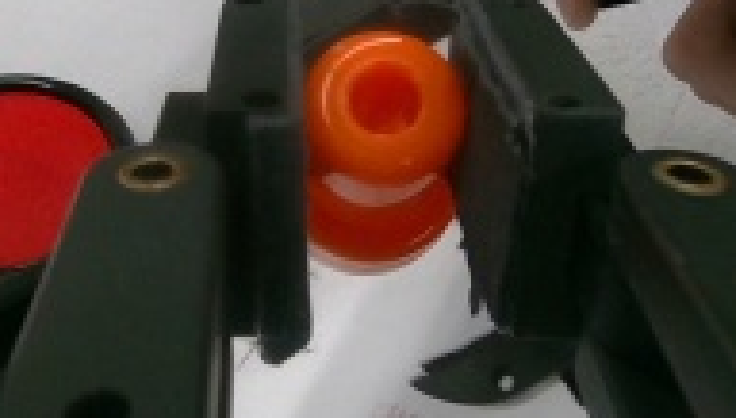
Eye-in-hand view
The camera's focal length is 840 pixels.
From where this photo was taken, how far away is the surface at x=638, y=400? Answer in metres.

Estimated at 0.082 m.

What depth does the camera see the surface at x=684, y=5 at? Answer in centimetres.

The depth is 31.5 cm.

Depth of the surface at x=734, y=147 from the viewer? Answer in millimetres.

278 mm.

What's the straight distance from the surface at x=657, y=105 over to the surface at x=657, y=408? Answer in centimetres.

They're about 22.0 cm apart.

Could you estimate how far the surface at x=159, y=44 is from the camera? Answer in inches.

Its depth is about 10.1 in.

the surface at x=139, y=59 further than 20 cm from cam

yes

